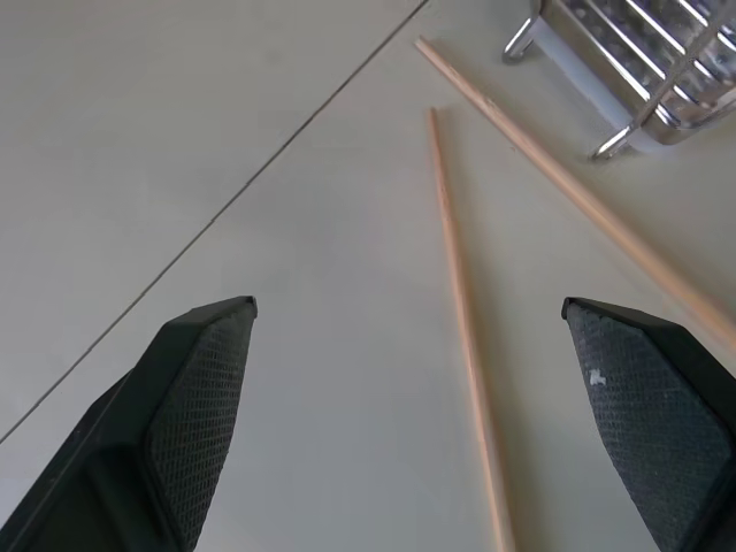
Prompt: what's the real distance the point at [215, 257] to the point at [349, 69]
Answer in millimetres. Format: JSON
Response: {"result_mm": 94}

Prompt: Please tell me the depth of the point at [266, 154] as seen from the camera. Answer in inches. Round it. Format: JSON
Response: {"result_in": 7}

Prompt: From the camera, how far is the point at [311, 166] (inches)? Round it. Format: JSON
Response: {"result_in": 7}

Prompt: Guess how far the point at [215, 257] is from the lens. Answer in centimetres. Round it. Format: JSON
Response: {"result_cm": 17}

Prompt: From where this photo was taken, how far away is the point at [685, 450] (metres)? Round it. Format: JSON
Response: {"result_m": 0.06}

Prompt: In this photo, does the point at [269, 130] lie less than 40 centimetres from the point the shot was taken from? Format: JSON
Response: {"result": true}

